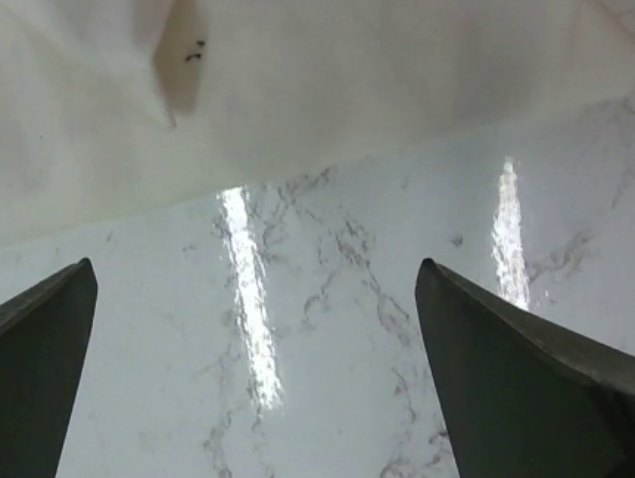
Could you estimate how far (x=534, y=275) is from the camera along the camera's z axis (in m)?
0.221

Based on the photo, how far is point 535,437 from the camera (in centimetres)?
9.2

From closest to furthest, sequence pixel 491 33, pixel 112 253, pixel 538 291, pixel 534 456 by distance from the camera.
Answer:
pixel 534 456 < pixel 491 33 < pixel 538 291 < pixel 112 253

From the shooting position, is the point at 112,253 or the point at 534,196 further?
the point at 112,253

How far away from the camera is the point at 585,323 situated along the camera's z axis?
222mm

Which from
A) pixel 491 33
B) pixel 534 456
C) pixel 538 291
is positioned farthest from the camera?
pixel 538 291

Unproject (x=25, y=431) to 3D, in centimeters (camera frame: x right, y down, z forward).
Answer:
(-5.4, 3.6, 10.4)

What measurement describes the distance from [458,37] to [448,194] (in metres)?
0.056

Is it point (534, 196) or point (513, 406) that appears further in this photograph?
point (534, 196)

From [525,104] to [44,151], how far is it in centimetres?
19.4

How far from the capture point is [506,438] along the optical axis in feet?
0.339

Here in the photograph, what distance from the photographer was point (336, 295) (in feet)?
0.774

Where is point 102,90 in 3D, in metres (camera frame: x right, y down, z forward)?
(-0.087, -0.060, 0.222)

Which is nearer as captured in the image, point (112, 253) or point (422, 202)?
point (422, 202)

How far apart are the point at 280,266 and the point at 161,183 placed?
0.060m

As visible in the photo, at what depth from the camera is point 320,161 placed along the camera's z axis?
223 millimetres

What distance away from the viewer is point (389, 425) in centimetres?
24.7

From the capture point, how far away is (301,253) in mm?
234

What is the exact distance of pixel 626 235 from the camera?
0.694 ft

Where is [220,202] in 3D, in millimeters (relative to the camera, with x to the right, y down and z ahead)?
(-40, -15, 234)

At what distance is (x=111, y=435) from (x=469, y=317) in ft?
0.715

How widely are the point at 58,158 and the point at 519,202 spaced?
188 mm

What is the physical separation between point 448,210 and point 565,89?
0.187 feet
